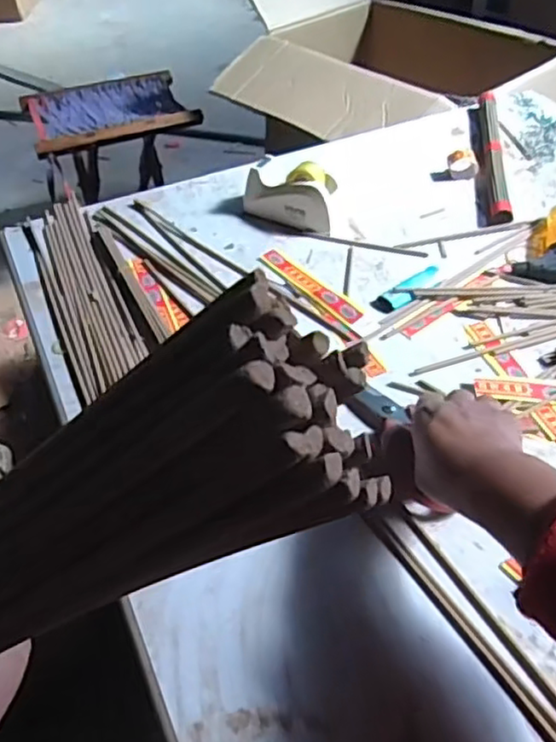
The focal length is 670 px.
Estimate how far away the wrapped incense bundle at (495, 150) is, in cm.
84.5
